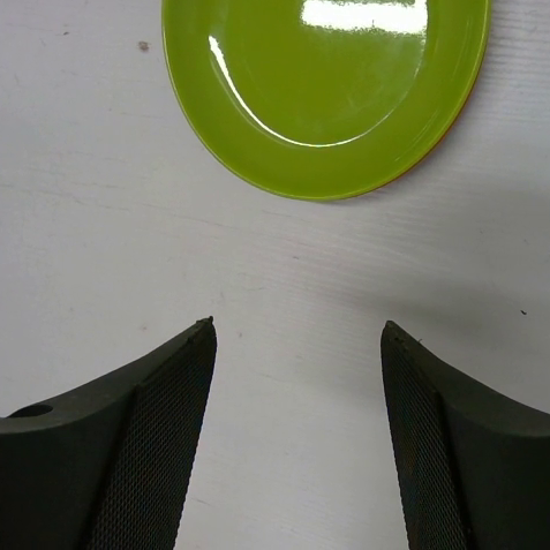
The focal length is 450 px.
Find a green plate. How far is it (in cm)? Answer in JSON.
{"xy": [319, 95], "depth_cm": 22.3}
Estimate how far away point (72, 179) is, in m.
0.301
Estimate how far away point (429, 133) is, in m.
0.198
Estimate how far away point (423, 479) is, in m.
0.090
